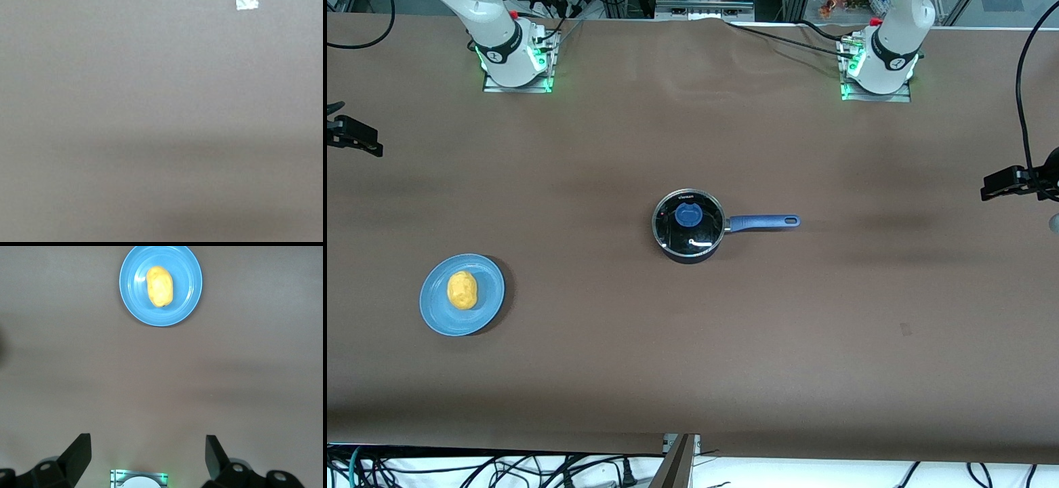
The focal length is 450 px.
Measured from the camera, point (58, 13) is 21 inches away.
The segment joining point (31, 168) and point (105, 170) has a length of 4 inches.
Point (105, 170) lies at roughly 22 inches from the camera.
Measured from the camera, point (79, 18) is 21 inches away.
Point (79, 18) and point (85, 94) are 3 inches apart.
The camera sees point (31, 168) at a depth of 23 inches.
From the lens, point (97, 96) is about 22 inches away.
